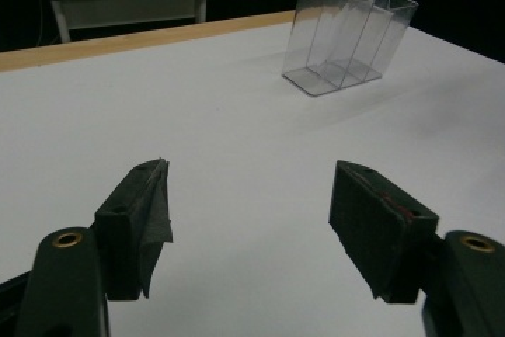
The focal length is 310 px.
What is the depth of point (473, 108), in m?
0.353
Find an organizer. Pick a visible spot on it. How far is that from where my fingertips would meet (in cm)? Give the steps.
Where the fingertips would meet: pixel (246, 188), depth: about 11.4 cm
Organizer: pixel (344, 42), depth: about 30.3 cm
Ahead = object depth - fingertip depth = 30.3 - 11.4 = 18.9 cm
Right of the fingertips: about 11.4 cm
Down from the fingertips: about -13.3 cm
Straight-line distance = sqrt(ahead^2 + right^2 + down^2) = sqrt(18.9^2 + 11.4^2 + (-13.3)^2) = 25.8 cm
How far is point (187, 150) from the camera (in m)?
0.259
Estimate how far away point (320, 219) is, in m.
0.220
